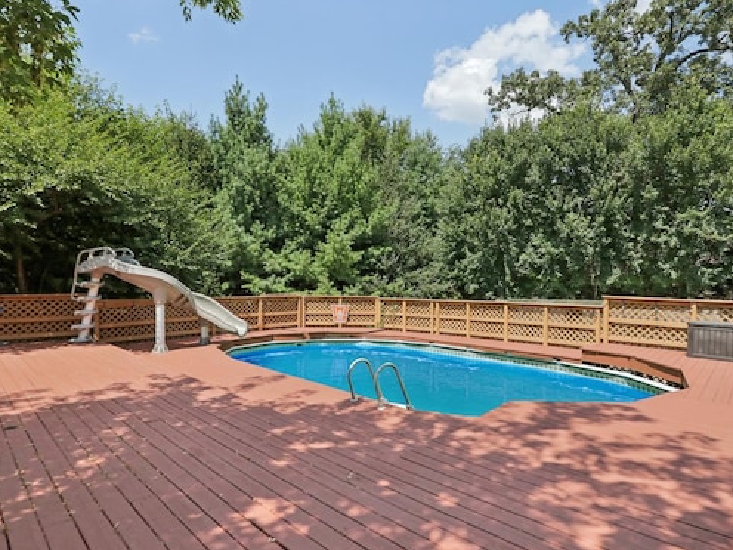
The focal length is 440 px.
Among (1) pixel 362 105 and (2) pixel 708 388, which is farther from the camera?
(1) pixel 362 105

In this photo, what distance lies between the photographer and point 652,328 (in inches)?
331

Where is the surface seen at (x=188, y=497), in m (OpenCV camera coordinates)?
(-1.01, 1.28, 2.53)

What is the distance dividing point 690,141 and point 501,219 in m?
5.37

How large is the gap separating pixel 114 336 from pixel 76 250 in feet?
8.83

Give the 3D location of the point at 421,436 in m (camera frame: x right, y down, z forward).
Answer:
(0.46, 1.32, 3.49)

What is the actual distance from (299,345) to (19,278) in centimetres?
628

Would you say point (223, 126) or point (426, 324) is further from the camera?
point (223, 126)

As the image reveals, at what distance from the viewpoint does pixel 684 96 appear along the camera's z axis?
12161mm

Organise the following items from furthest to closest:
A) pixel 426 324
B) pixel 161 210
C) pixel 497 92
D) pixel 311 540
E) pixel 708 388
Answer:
pixel 497 92, pixel 426 324, pixel 161 210, pixel 708 388, pixel 311 540

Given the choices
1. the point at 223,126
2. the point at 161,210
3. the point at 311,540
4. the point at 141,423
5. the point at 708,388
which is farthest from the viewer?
the point at 223,126

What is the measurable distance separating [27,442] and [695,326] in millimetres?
9164

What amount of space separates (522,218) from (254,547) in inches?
513

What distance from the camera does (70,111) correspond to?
10933mm

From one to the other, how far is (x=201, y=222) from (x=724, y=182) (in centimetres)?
1374

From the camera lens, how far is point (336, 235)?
14.1 metres

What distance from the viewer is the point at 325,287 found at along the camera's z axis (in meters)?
14.2

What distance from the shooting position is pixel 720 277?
11590 millimetres

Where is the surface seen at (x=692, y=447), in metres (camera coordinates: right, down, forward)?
(2.56, 1.35, 3.23)

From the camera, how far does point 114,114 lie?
1407 cm

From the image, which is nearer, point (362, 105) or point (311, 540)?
point (311, 540)

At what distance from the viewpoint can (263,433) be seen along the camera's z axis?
11.9 feet

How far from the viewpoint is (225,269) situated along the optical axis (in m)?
14.1
